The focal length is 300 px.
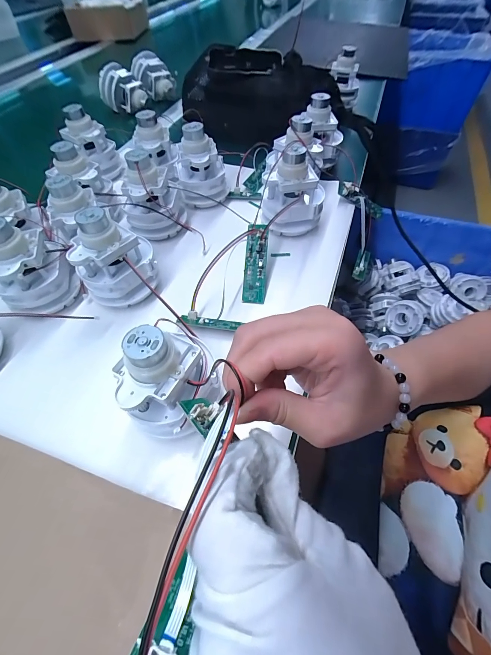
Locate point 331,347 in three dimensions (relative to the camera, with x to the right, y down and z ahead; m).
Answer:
(0.039, 0.009, 0.135)

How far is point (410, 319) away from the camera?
593 millimetres

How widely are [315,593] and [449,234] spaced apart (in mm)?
785

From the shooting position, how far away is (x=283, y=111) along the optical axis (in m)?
0.432

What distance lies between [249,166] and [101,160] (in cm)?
20.6

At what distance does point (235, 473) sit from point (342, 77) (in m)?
0.690

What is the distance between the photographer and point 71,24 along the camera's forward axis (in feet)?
2.983

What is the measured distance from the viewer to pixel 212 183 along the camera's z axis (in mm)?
365

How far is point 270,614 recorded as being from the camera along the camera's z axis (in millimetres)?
69

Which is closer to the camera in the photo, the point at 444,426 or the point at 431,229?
the point at 444,426

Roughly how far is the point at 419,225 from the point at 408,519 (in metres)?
0.625

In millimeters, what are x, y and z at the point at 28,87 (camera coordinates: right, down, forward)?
(-769, -849, 1062)

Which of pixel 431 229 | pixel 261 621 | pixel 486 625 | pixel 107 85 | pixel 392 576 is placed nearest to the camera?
pixel 261 621

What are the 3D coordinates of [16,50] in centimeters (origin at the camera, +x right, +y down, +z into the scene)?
(-80.4, -97.4, 105.3)

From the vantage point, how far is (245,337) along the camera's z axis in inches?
5.89

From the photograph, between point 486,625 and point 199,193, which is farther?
point 199,193

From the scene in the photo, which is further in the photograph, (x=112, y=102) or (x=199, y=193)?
(x=112, y=102)

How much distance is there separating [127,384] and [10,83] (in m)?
1.444

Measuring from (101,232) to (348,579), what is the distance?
0.881 feet

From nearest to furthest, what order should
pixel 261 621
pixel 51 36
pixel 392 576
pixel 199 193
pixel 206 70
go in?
pixel 261 621, pixel 392 576, pixel 199 193, pixel 206 70, pixel 51 36

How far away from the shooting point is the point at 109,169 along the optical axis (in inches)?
16.30

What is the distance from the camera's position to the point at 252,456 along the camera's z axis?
106mm

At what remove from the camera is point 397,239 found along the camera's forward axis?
0.686 m
